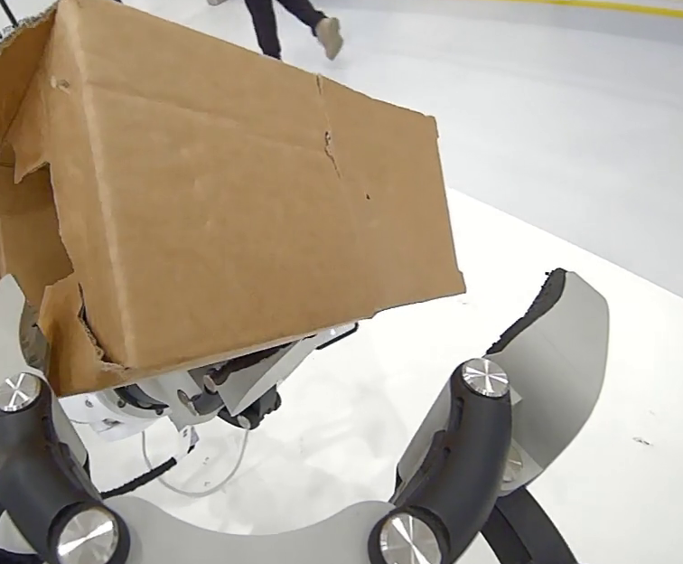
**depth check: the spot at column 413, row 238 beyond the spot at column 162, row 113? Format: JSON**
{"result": true}

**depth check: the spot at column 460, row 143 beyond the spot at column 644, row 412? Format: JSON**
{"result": true}

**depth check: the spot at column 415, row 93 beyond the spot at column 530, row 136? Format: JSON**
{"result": true}

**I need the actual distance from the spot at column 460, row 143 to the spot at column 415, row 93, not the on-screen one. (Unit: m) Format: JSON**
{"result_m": 0.50}

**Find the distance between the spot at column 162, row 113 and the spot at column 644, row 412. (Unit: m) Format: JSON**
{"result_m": 0.43}

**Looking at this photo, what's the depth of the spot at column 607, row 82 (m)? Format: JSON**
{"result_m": 1.87}

